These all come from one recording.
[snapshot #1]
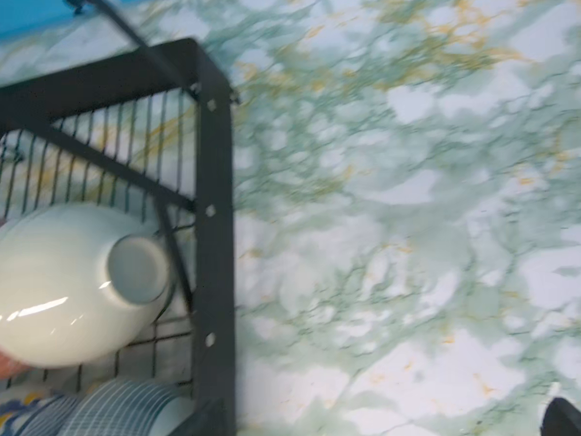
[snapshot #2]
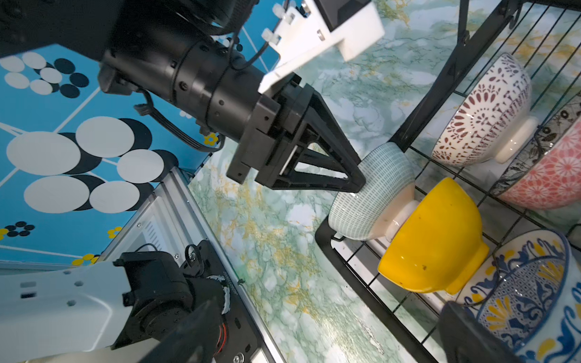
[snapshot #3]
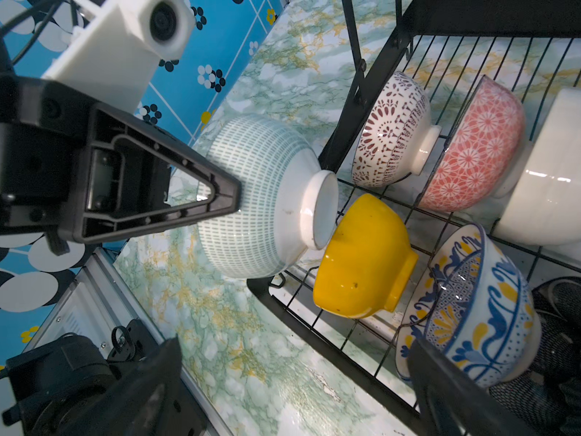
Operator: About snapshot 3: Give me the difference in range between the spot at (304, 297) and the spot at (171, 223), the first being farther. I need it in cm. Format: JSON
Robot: {"answer_cm": 16.4}
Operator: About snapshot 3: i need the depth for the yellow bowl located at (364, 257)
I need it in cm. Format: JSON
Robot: {"answer_cm": 19.1}
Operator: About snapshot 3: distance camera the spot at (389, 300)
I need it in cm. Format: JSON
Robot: {"answer_cm": 20.0}
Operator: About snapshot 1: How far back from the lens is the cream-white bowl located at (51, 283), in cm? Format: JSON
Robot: {"answer_cm": 25.2}
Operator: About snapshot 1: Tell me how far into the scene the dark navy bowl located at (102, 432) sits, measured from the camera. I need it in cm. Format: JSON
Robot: {"answer_cm": 21.5}
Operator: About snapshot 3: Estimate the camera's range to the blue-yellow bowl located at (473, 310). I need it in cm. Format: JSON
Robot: {"answer_cm": 13.6}
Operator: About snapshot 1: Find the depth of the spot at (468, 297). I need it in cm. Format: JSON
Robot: {"answer_cm": 24.2}
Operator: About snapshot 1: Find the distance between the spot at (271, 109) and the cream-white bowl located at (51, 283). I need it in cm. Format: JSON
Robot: {"answer_cm": 23.0}
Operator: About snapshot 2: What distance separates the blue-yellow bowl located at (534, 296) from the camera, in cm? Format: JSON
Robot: {"answer_cm": 17.6}
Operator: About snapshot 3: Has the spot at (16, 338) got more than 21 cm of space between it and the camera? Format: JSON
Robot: {"answer": true}
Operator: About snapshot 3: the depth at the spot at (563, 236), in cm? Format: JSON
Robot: {"answer_cm": 17.6}
